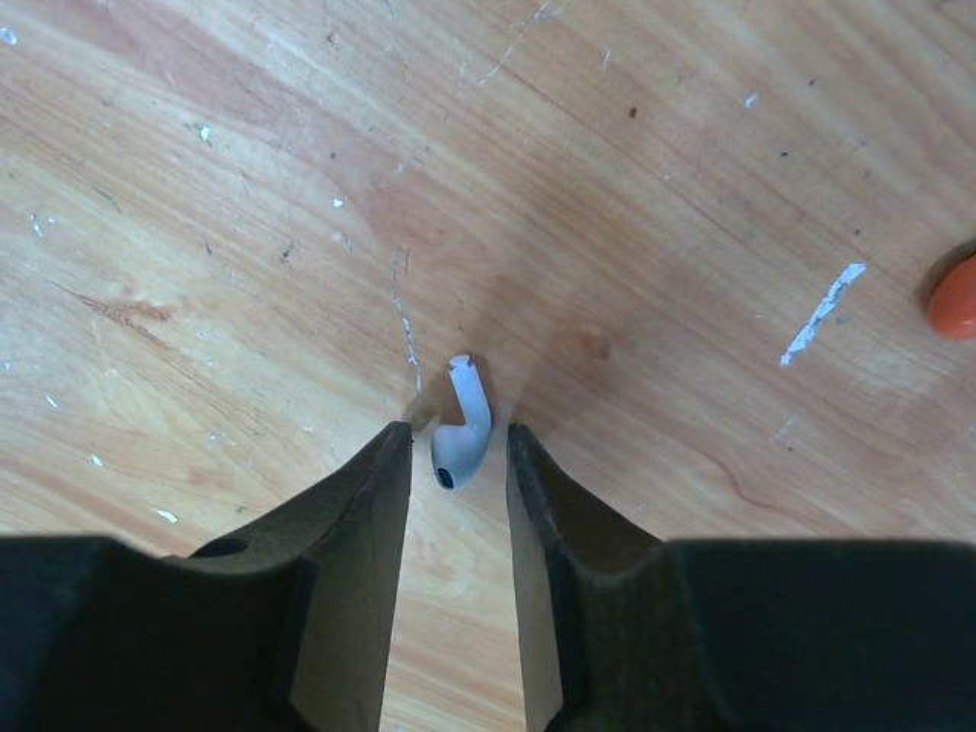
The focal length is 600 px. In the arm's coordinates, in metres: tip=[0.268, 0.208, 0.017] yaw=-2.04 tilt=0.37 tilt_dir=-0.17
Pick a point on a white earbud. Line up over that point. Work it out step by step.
White earbud: at (459, 446)
Spot straight below the gripper: (457, 440)
Offset right in the image ≈ 0.001 m
Offset up in the image ≈ -0.002 m
Image right, in the arm's axes = (cos(yaw), sin(yaw)) = (cos(-2.04), sin(-2.04)) = (-0.452, -0.892)
Image up, in the arm's axes = (-sin(yaw), cos(yaw)) = (0.892, -0.452)
Move = offset right × image right + offset up × image up = 0.001 × (-0.452, -0.892) + (-0.002) × (0.892, -0.452) = (-0.002, 0.000) m
New position = tip + move = (0.268, 0.208) + (-0.002, 0.000) = (0.266, 0.208) m
Length of the move = √((-0.002)² + 0.000²) = 0.002 m
Lined up before moving (within 0.02 m)? 0.002 < 0.02, so yes
